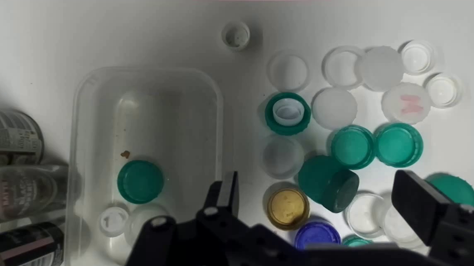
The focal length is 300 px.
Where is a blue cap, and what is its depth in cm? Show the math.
Position in the image: (317, 233)
Endpoints: (295, 236), (337, 231)
Span in the image = sqrt((337 - 295)^2 + (236 - 231)^2) = 42 px
True span: about 3.7 cm
Distance from the camera = focal length * true span / span in the image = 300 * 3.7 / 42 = 26.4 cm
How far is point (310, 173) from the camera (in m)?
0.259
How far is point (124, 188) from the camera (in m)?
0.270
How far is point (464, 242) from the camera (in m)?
0.096
